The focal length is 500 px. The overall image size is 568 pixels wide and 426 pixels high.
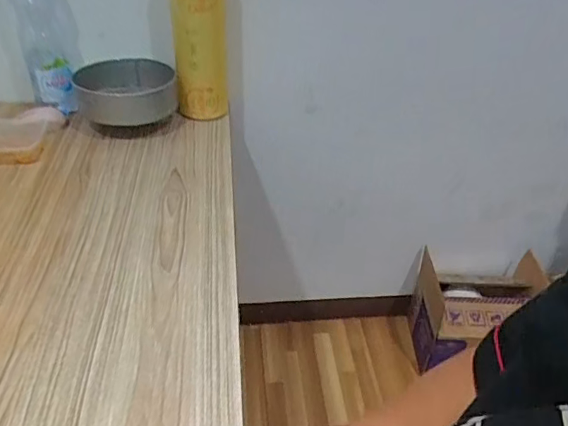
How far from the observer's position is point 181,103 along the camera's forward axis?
1.071 metres

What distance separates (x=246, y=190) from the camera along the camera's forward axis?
1358mm

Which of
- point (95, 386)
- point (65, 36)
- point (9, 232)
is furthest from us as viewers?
point (65, 36)

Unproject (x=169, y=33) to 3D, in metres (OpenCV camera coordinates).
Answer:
(-0.224, -0.352, 0.988)

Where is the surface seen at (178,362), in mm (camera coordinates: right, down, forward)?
(-125, 177, 597)

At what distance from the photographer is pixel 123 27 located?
1011mm

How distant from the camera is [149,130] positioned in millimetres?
1020

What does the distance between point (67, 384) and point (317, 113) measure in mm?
803

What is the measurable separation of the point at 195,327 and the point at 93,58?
0.692m

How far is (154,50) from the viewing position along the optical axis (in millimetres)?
1021

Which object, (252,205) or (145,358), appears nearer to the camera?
(145,358)

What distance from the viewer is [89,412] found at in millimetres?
542

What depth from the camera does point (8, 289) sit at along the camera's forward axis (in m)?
0.678

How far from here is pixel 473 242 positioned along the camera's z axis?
5.436 feet

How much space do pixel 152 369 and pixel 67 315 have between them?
14.1 centimetres

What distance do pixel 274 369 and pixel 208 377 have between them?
95.6 centimetres

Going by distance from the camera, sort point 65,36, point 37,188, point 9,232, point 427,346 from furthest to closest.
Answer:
point 427,346, point 65,36, point 37,188, point 9,232

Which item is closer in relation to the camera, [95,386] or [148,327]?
[95,386]

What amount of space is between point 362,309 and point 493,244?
19.42 inches

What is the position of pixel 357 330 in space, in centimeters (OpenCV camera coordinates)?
(24.4, 39.0, 166.5)

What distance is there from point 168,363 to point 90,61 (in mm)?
732

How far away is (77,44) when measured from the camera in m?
1.045

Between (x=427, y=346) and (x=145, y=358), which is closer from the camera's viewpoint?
(x=145, y=358)
